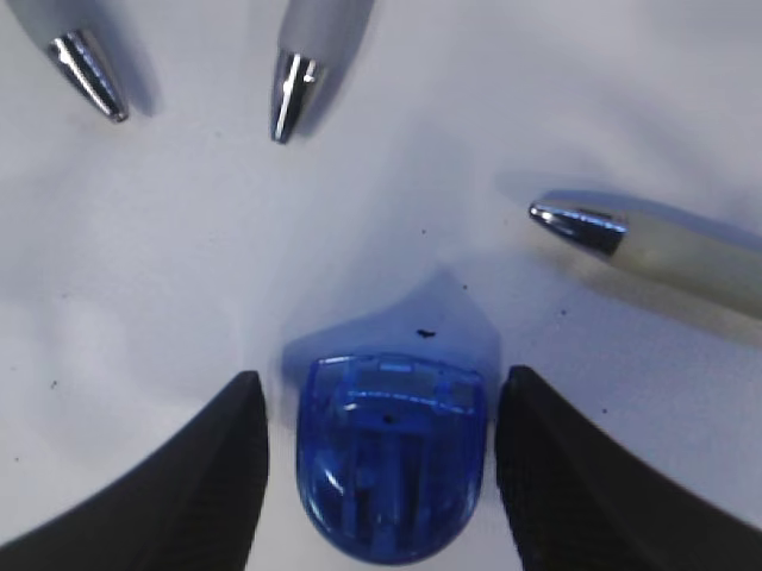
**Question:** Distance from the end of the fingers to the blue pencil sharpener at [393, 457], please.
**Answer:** 1.5 cm

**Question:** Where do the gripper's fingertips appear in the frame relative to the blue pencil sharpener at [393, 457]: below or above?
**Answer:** above

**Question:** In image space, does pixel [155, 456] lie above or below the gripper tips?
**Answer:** below

